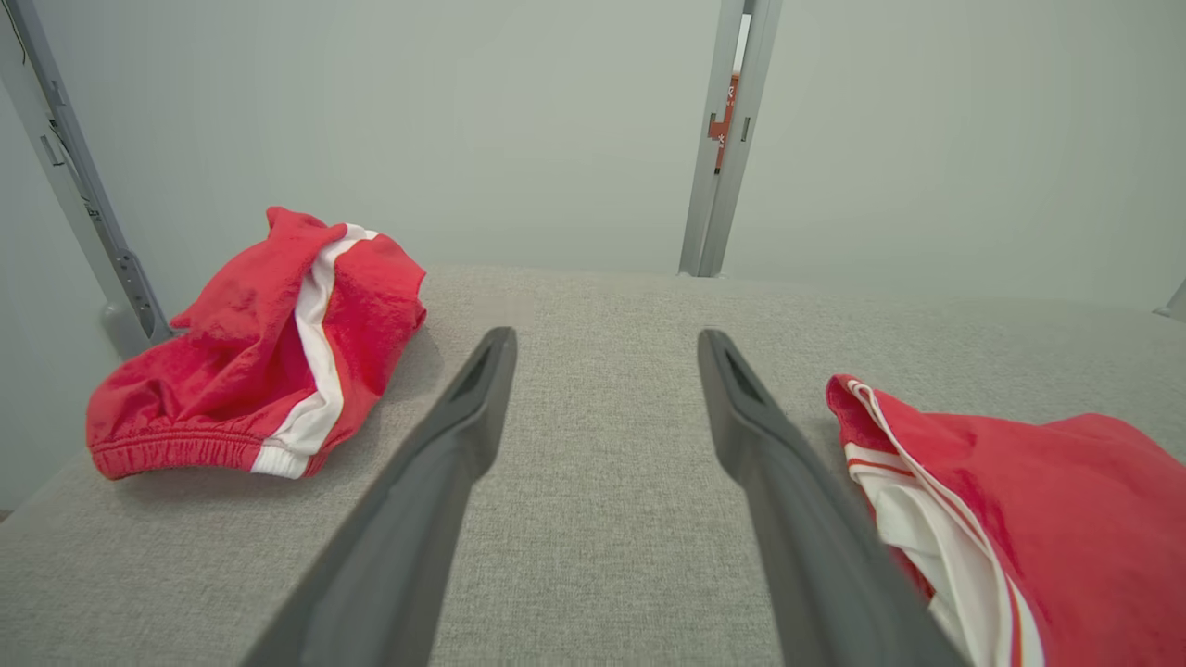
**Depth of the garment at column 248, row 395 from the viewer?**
The garment at column 248, row 395 sits 0.224 metres from the camera.

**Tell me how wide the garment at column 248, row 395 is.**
The real-world width of the garment at column 248, row 395 is close to 0.162 metres.

